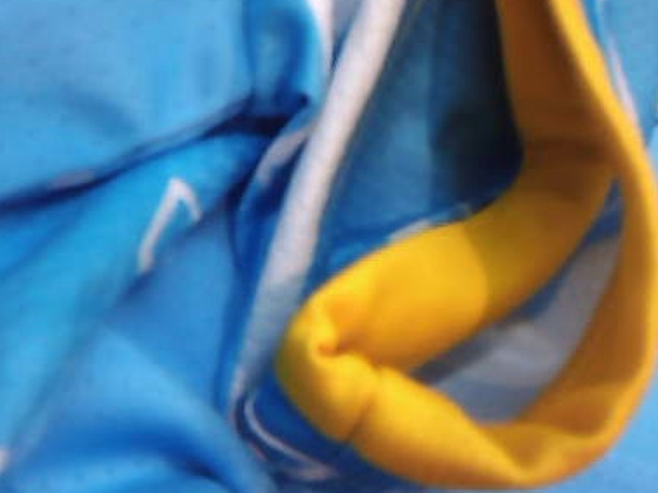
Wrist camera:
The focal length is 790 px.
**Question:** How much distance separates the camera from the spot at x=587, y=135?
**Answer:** It's 11.5 cm away.

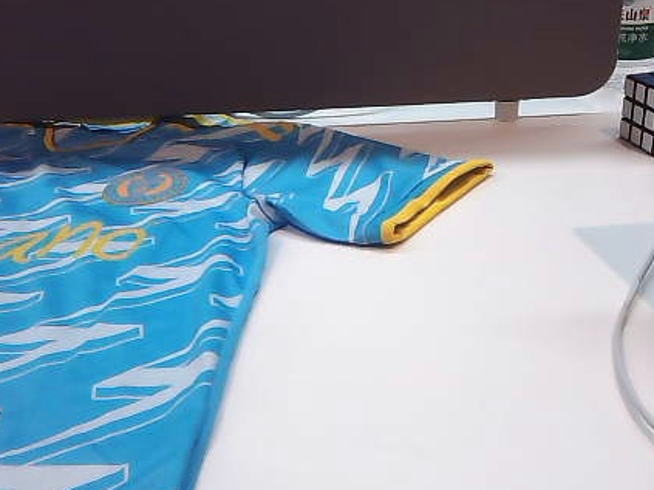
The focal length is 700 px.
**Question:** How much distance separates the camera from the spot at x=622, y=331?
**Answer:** It's 40.0 cm away.

